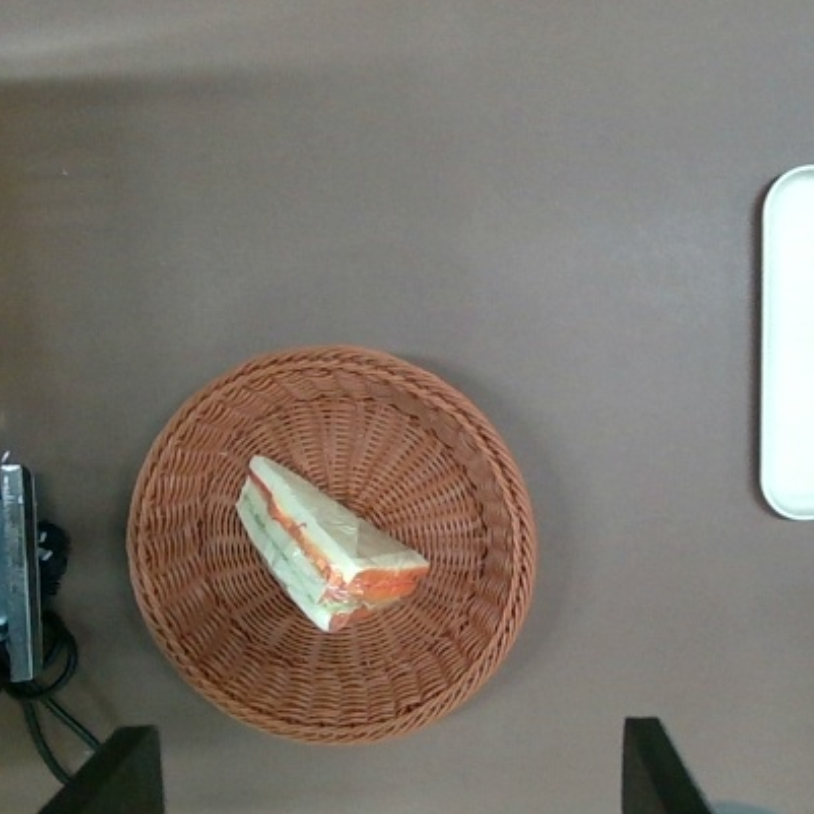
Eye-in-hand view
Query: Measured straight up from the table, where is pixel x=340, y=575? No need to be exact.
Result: Its height is 0.11 m.
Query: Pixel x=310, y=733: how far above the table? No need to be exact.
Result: Its height is 0.05 m.
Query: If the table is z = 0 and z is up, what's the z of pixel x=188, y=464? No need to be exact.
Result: It's 0.03 m up.
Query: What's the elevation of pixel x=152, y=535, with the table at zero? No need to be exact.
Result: It's 0.04 m up.
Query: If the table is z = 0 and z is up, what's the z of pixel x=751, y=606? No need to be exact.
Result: It's 0.00 m up.
